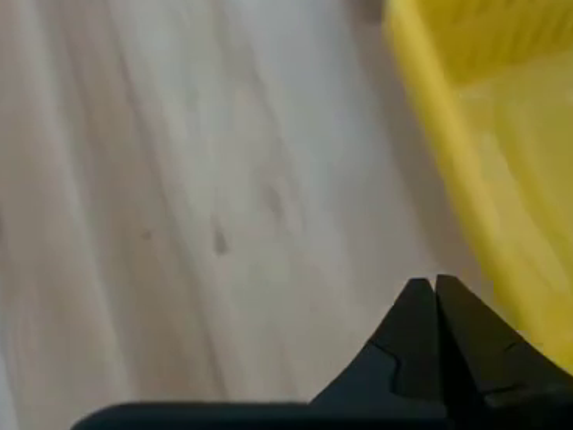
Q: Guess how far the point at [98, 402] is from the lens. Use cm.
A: About 21.4 cm from the camera.
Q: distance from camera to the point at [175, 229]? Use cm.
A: The camera is 22.1 cm from the point at [175, 229].
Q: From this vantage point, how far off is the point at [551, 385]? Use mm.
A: The point at [551, 385] sits about 58 mm away.
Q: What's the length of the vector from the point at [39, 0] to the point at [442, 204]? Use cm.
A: 19.9 cm or so.
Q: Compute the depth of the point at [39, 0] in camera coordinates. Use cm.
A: The camera is 24.4 cm from the point at [39, 0].
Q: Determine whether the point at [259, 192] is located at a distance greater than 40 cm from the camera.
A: Nope
